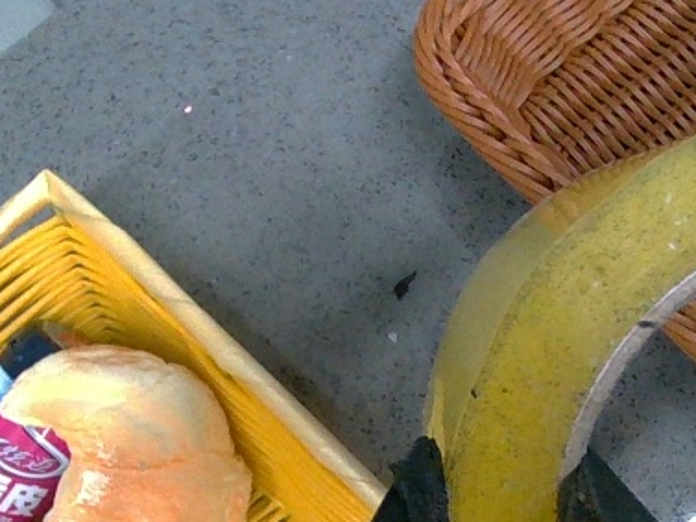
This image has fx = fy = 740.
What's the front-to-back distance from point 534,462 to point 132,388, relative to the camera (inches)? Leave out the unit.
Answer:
5.6
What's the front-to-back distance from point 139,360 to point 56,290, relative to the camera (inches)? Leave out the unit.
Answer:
2.0
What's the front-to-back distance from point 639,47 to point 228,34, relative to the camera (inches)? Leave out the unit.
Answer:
2.0
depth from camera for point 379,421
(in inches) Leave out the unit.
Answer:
11.4
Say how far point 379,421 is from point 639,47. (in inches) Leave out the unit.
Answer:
7.6
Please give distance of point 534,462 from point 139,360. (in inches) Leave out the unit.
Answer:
6.9
